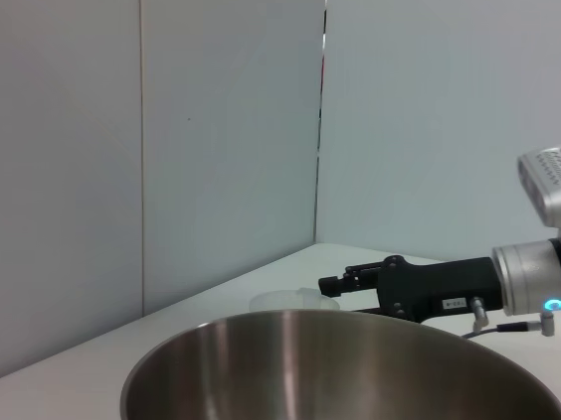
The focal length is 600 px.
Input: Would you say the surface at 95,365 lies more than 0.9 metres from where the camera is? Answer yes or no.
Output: No.
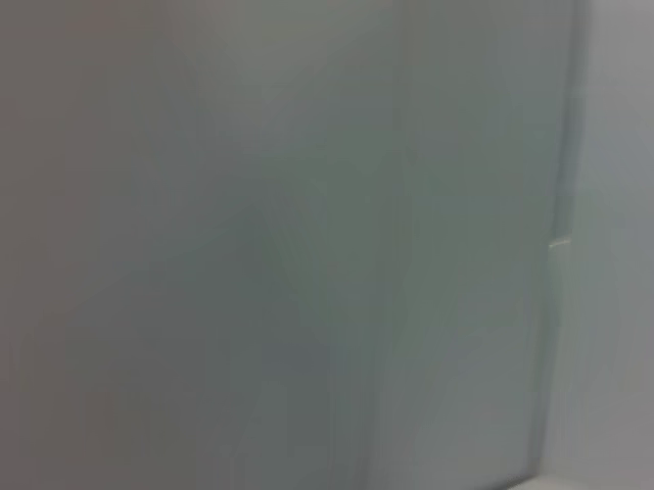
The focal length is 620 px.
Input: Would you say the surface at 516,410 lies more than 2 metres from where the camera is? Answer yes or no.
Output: No.
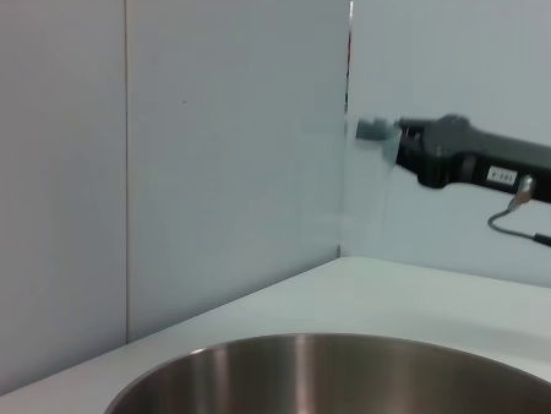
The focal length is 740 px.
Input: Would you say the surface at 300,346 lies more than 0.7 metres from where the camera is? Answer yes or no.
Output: No.
